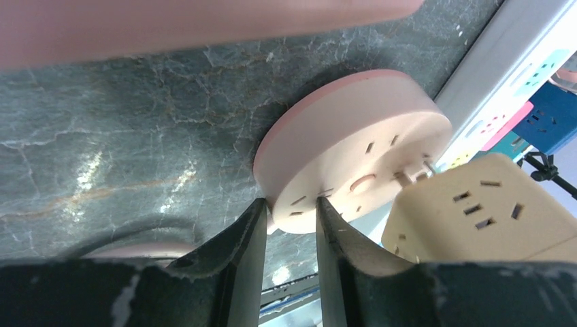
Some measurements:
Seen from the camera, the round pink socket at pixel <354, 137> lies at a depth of 4.6 in.
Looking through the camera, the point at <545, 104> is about 12.3 in away.
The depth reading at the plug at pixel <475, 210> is 4.9 in.
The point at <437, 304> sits 1.3 in from the camera.
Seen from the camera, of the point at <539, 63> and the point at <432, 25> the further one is the point at <539, 63>.
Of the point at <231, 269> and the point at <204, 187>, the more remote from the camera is the point at <204, 187>.
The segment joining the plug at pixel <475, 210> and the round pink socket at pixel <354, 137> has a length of 2.4 in.
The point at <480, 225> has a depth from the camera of 4.7 in.
